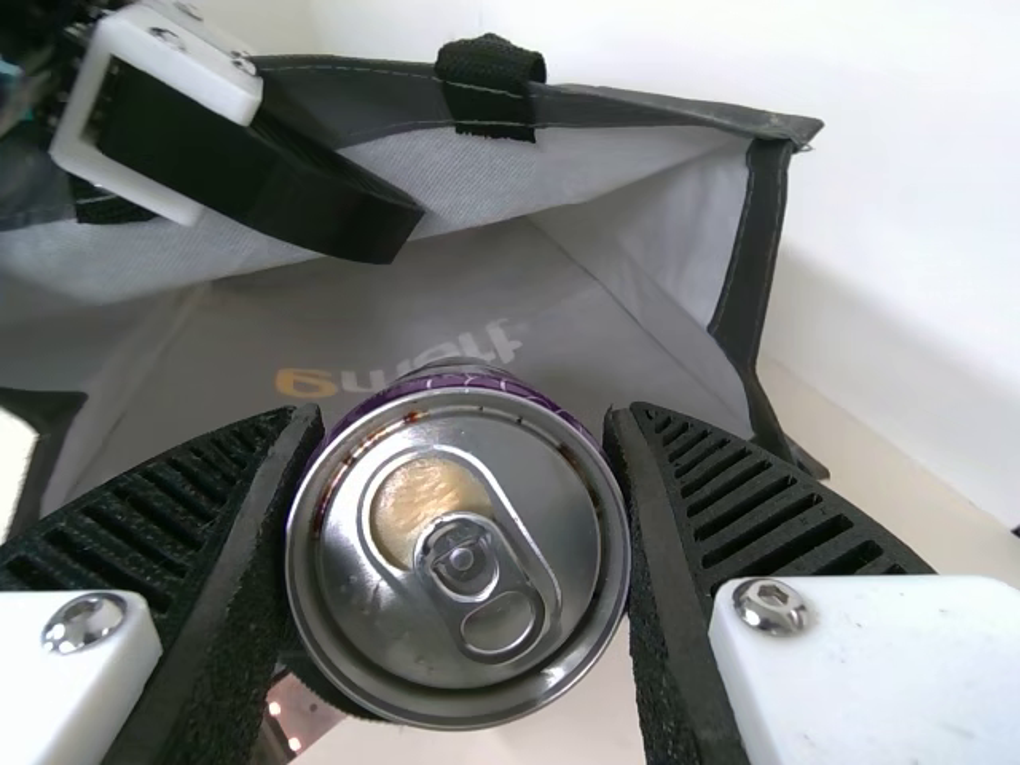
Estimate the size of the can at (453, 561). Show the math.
Real span ≈ 5.4 cm
Edge pixels: (360, 702), (557, 406)
Span in the image = √((557 - 360)² + (702 - 406)²) = 356 px
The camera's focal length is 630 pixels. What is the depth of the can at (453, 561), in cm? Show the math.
Distance from the camera = focal length · real span / span in the image = 630 · 5.4 / 356 = 9.6 cm
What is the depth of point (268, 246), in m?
0.202
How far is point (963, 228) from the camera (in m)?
0.317
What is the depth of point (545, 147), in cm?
20.9
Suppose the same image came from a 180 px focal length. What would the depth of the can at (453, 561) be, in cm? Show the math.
Distance from the camera = focal length · real span / span in the image = 180 · 5.4 / 356 = 2.7 cm
